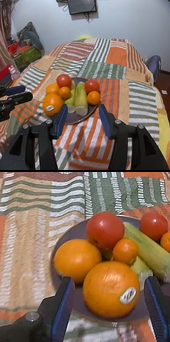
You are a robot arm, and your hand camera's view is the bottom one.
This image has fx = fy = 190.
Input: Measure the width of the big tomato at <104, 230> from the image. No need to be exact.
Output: Approximately 5 cm
